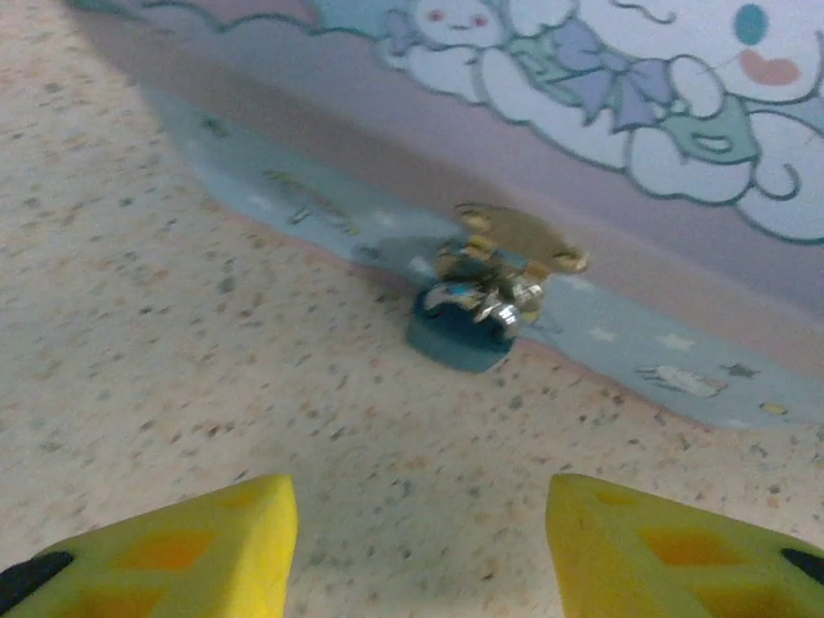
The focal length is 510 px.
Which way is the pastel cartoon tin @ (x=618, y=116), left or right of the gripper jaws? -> It's right for the pastel cartoon tin @ (x=618, y=116).
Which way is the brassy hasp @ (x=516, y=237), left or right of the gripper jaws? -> It's right for the brassy hasp @ (x=516, y=237).
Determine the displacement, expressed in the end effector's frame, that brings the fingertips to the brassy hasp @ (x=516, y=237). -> It's 0.015 m to the right, 0.048 m up and 0.009 m forward in the gripper's frame.
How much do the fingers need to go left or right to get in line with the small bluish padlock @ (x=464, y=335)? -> Should be 0.010 m to the right.
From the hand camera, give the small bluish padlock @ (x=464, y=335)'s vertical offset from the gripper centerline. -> 0.018 m up in the tool frame.
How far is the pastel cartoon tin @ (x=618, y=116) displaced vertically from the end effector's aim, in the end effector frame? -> A correction of 0.066 m up.
